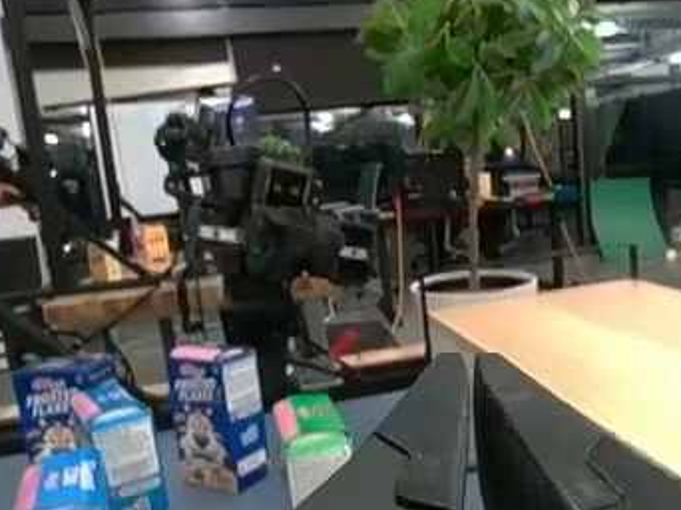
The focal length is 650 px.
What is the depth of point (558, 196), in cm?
497.2
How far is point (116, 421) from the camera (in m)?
0.43
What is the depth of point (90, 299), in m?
1.85
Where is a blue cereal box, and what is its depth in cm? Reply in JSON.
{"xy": [218, 413], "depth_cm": 55.4}
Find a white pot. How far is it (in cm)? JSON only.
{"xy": [435, 279], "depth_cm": 71.6}
